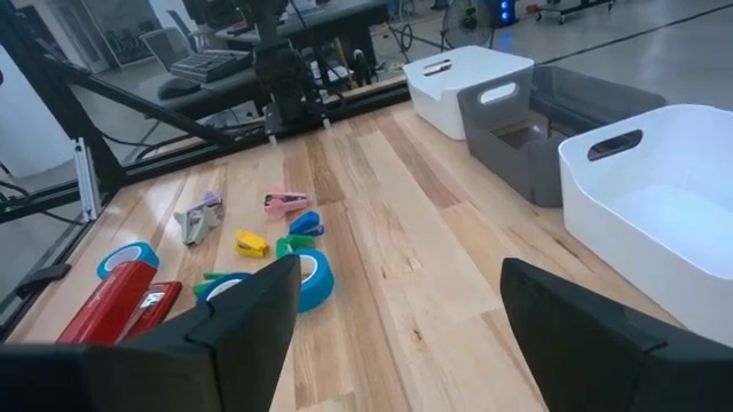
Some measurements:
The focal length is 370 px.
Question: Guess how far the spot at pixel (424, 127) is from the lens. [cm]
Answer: approx. 62 centimetres

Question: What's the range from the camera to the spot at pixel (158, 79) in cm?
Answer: approx. 107 centimetres

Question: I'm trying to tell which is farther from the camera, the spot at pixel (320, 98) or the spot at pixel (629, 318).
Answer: the spot at pixel (320, 98)

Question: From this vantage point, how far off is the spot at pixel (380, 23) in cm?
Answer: approx. 112 centimetres

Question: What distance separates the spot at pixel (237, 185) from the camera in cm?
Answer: approx. 59 centimetres

